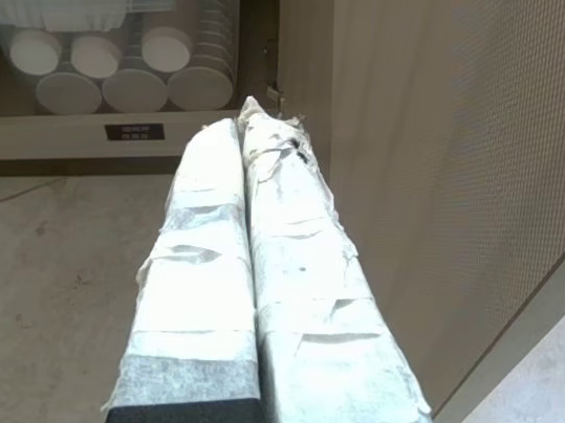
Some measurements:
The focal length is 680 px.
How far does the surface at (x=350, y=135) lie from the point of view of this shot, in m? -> 0.411
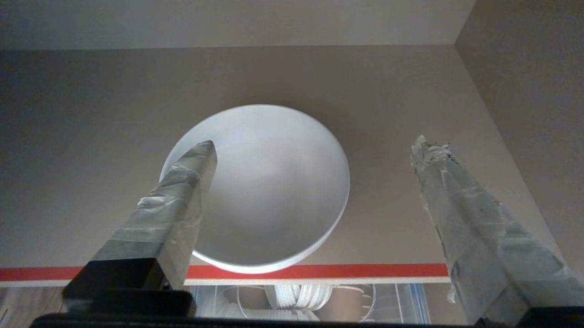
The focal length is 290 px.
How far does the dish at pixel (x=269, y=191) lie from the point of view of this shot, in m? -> 0.228
